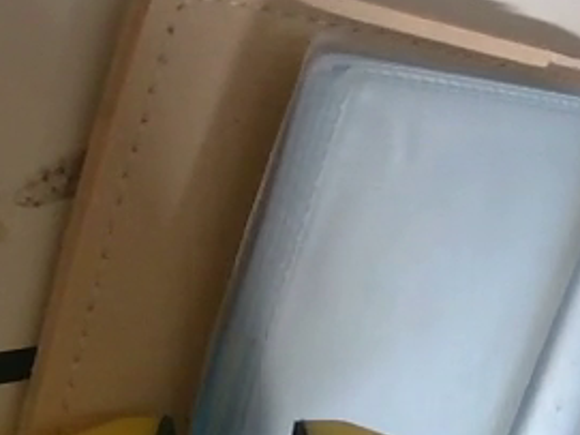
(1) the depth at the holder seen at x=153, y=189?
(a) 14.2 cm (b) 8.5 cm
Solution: b
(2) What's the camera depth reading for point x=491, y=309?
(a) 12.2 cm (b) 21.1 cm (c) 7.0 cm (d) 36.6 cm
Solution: a
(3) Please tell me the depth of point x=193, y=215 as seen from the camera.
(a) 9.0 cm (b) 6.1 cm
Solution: a
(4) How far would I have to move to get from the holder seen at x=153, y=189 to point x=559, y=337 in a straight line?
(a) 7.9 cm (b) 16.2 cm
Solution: a
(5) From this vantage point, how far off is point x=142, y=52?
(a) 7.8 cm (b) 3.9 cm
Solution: a
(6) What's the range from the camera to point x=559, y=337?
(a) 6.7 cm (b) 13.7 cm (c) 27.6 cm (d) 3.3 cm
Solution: b
